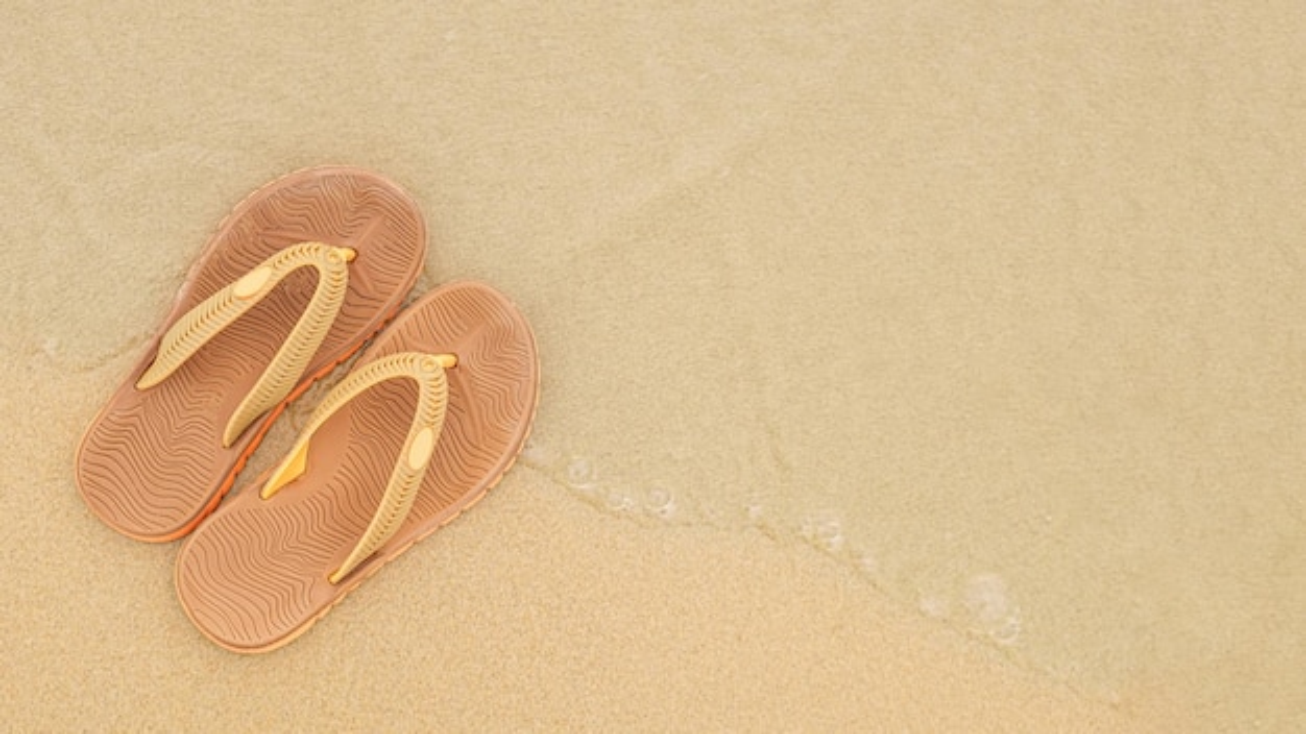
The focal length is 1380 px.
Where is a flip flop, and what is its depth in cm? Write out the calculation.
Position in the image: (249, 343)
Edge pixels: (103, 518), (387, 180)
Apparent size = sqrt((387 - 103)^2 + (518 - 180)^2) = 441 px
Real size ≈ 26.2 cm
Depth = focal length * real size / apparent size = 1380 * 26.2 / 441 = 82.0 cm
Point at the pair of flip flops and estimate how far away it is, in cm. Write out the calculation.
Position in the image: (349, 443)
Edge pixels: (178, 593), (424, 230)
Apparent size = sqrt((424 - 178)^2 + (593 - 230)^2) = 439 px
Real size ≈ 25.9 cm
Depth = focal length * real size / apparent size = 1380 * 25.9 / 439 = 81.4 cm
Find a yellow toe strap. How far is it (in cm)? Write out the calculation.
Position in the image: (407, 453)
Edge pixels: (330, 580), (422, 353)
Apparent size = sqrt((422 - 330)^2 + (580 - 353)^2) = 245 px
Real size ≈ 13.5 cm
Depth = focal length * real size / apparent size = 1380 * 13.5 / 245 = 76.0 cm
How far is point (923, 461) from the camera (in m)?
0.852
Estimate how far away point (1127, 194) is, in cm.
88.5
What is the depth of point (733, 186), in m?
0.880
